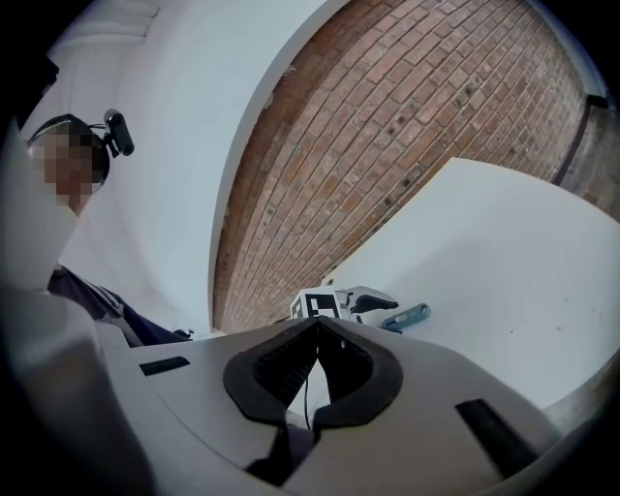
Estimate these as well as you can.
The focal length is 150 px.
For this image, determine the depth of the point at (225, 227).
806 millimetres.
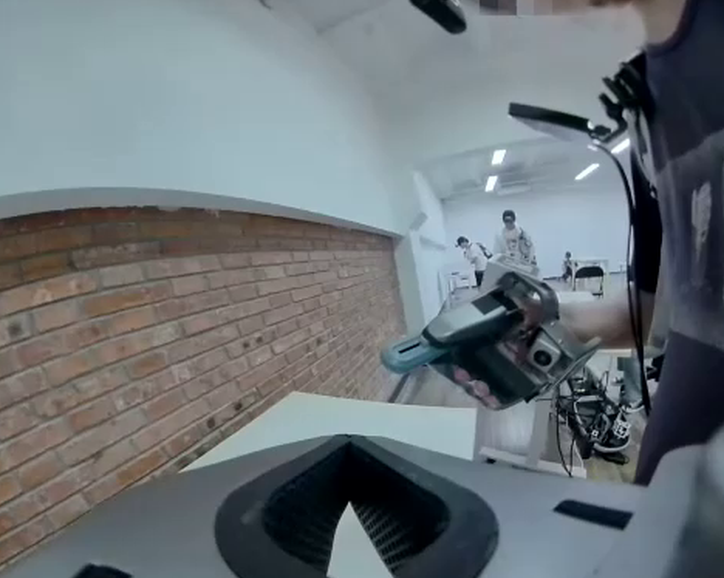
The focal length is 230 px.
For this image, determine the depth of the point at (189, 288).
545 millimetres.
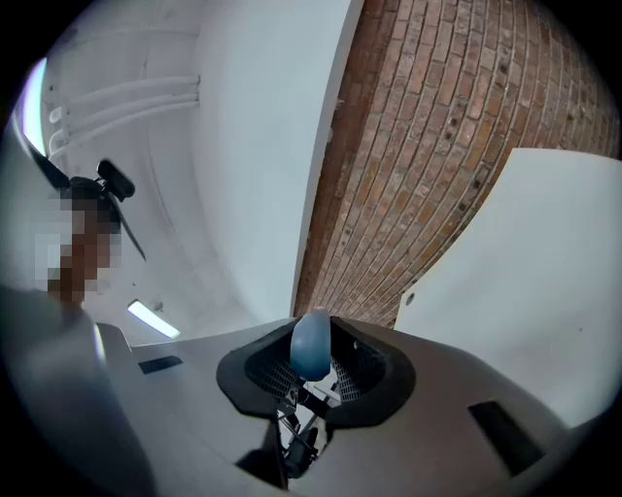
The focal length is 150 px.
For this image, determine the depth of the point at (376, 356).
62 millimetres.
